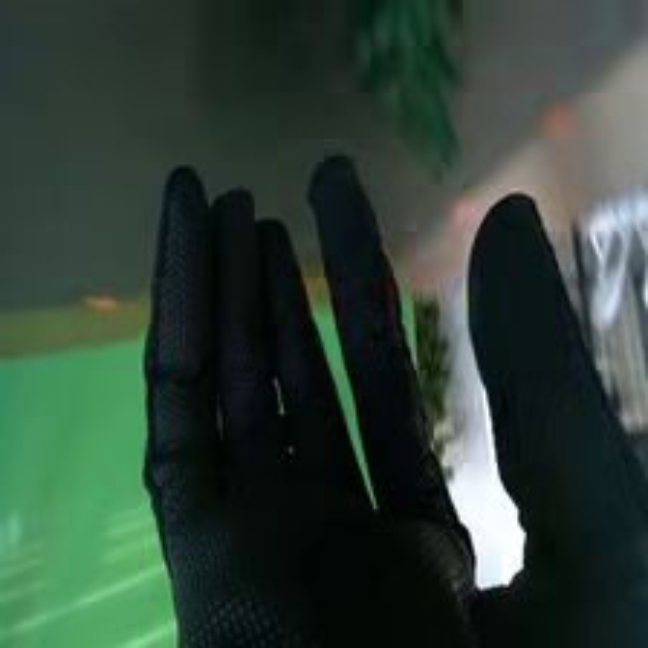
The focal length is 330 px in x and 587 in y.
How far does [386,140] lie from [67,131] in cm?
15.4

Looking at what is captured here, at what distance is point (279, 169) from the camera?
189 mm

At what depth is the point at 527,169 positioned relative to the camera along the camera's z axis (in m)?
0.26

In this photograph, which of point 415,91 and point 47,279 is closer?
point 415,91

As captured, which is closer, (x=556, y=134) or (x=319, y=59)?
(x=319, y=59)

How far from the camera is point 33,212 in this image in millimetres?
175

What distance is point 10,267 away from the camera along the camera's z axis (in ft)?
0.70

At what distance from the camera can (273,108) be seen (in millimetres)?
152

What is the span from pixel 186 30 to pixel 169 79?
0.02m

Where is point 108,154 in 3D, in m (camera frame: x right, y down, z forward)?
(-0.103, -0.044, 0.153)

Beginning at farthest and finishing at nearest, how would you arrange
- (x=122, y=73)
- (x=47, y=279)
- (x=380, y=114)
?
(x=47, y=279) > (x=380, y=114) > (x=122, y=73)

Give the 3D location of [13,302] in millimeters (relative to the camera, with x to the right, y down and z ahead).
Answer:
(-246, -9, 254)

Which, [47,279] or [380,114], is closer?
[380,114]

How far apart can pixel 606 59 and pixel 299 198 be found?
0.585 feet

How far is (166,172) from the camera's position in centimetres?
17.0

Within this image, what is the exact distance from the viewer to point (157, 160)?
0.16 meters

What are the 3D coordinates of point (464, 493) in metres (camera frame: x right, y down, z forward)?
(1.164, 0.819, 2.763)

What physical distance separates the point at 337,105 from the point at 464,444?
9.843 ft

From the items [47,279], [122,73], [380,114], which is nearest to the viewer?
[122,73]

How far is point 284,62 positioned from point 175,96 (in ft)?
0.15

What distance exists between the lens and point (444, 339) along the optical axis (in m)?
2.89

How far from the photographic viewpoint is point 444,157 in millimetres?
184

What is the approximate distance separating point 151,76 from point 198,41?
22mm
